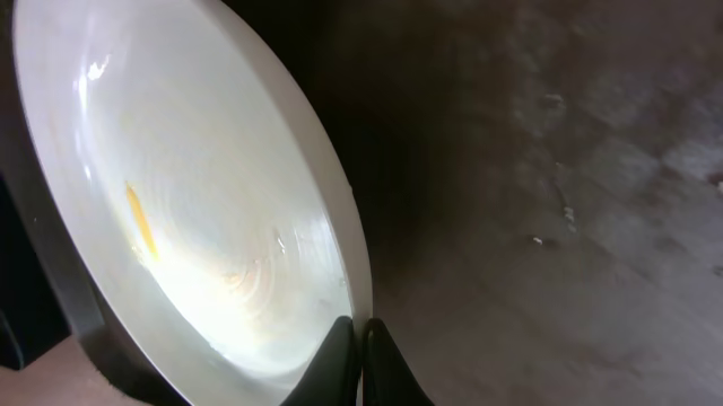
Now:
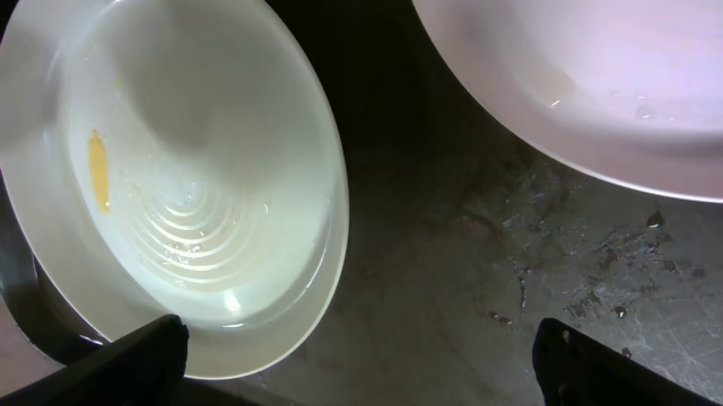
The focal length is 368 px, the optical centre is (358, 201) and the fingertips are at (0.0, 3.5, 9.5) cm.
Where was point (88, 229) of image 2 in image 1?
[147, 279]
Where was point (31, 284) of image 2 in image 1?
[102, 328]
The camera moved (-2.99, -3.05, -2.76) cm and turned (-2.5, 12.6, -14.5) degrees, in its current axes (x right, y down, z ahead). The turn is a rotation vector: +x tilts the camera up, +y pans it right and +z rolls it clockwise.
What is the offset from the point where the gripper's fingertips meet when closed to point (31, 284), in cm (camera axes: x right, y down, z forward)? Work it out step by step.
Match in image 1: (102, 328)
Lens distortion: small
Corrected for the turn = (102, 328) rotated by (2.5, -12.6, 14.5) degrees = (-67, 243)
Shift in x = -67 − 31 = -98 px
Pixels from centre = -67 − 358 = -425 px
Depth = (focal length × move right − pixels from centre × move ahead) / shift = (368 × (-2.99) − (-425) × (-2.76)) / (-98) = (-1100.32 − 1173) / (-98) = -2273.32 / (-98) = 23.2 cm
Right of the camera ≈ -20.9 cm
Down from the camera ≈ 5.3 cm
From the fingertips = (right, down, depth) − fingertips = (-20.9, 5.3, 23.2) − (0.0, 3.5, 9.5) = (-20.9, 1.8, 13.7) cm
Would the fingertips close on that exact spot? no
